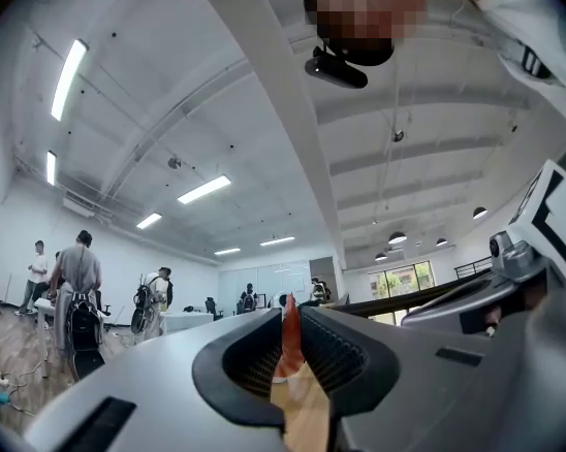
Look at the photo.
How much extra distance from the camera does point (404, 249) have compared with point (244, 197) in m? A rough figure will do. Just about 1.7 m.
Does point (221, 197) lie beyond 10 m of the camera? no
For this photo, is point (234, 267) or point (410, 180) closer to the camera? Point (410, 180) is closer.
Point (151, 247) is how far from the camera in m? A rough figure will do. Roughly 4.4 m.
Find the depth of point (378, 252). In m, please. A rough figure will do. The depth is 6.4 m.
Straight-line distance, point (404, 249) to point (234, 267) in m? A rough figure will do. Around 7.7 m, point to point.
